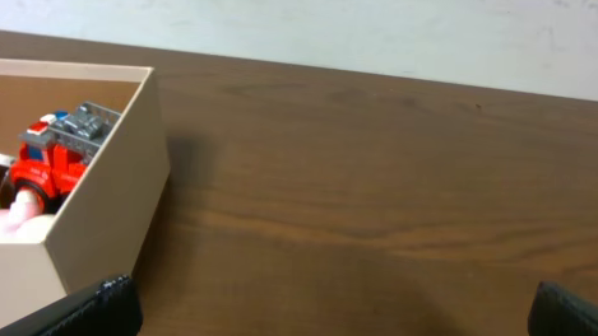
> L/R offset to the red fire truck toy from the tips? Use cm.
18.4 to the left
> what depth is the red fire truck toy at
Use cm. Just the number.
28.0
